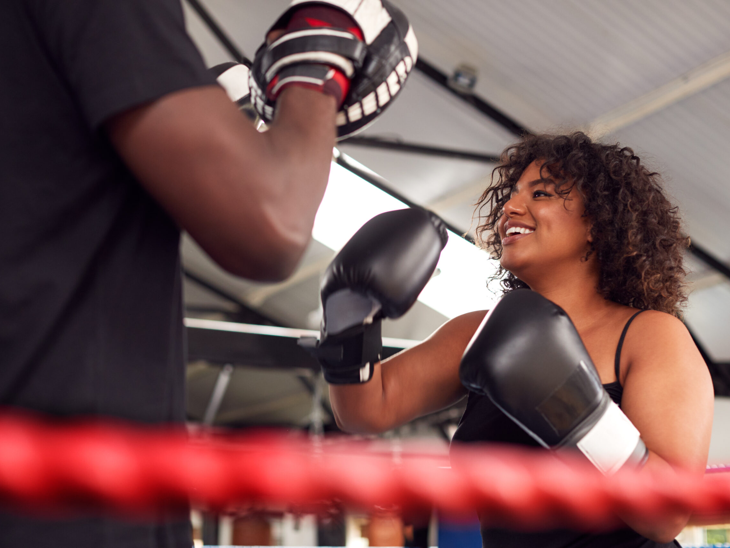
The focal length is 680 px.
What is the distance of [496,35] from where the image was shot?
14.0ft

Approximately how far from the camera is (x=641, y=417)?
3.50 feet

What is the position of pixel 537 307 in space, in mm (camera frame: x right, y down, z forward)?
(253, 49, 987)

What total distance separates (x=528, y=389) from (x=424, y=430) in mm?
8671

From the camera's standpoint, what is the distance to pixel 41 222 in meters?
0.55

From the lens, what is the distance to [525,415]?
0.93 metres

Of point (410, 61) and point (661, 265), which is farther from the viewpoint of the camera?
point (661, 265)

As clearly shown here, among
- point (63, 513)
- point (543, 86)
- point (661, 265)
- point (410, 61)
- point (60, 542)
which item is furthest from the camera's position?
point (543, 86)

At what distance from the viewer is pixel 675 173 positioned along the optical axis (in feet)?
14.8

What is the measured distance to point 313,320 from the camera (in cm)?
688

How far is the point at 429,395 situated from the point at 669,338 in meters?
0.48

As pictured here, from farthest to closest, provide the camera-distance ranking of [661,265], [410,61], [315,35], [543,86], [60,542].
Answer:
[543,86] > [661,265] > [410,61] > [315,35] > [60,542]

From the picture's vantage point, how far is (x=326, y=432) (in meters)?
7.80

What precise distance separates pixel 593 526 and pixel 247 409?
11.0 meters

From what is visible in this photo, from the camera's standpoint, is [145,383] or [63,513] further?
[145,383]

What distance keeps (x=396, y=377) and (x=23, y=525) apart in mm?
916

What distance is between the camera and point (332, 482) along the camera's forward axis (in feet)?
1.24

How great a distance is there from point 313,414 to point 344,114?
9506 millimetres

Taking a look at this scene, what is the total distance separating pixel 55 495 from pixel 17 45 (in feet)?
1.35

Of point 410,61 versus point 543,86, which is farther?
point 543,86

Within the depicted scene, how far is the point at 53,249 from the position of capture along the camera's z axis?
557 millimetres

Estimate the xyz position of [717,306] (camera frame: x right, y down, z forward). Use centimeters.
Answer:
(298, 27, 564)

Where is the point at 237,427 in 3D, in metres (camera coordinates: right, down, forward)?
(-2.02, 2.42, 10.75)
